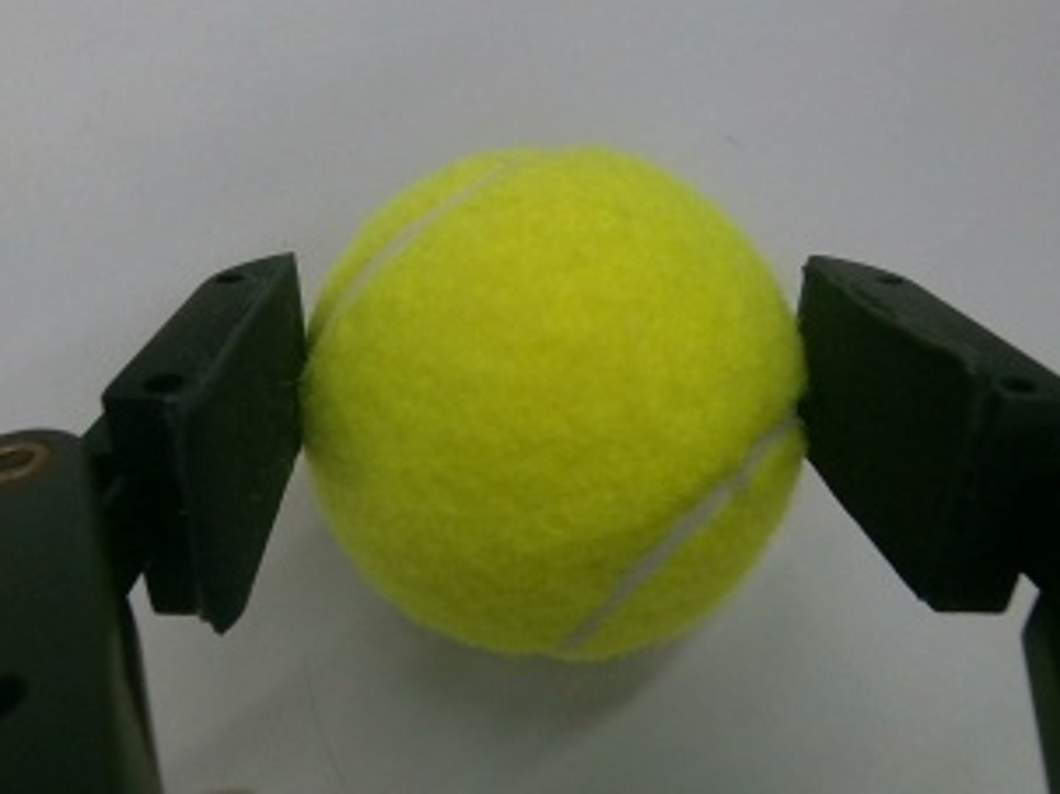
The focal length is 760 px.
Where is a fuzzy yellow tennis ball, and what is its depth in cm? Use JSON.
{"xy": [554, 379], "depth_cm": 8.5}
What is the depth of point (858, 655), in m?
0.121
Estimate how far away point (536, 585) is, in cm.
9.0
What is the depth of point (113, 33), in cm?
16.5
